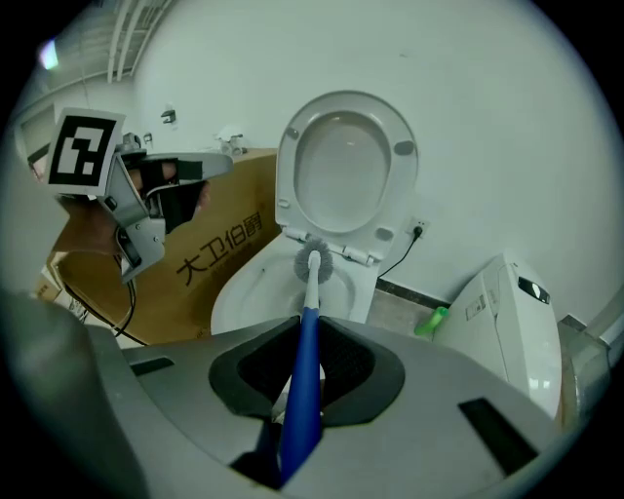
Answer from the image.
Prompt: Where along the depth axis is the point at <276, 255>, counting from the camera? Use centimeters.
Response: roughly 44.9 centimetres

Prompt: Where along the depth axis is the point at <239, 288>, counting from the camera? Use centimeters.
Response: roughly 35.1 centimetres

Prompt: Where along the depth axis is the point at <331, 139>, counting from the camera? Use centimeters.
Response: roughly 29.8 centimetres

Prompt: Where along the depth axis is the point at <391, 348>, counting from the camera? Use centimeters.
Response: roughly 5.9 centimetres

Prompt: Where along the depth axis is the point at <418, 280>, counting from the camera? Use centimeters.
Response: roughly 63.7 centimetres

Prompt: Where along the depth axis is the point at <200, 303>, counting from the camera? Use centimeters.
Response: roughly 38.3 centimetres

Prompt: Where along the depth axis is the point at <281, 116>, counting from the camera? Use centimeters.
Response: roughly 48.2 centimetres

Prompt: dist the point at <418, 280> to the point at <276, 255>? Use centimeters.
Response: roughly 68.8 centimetres

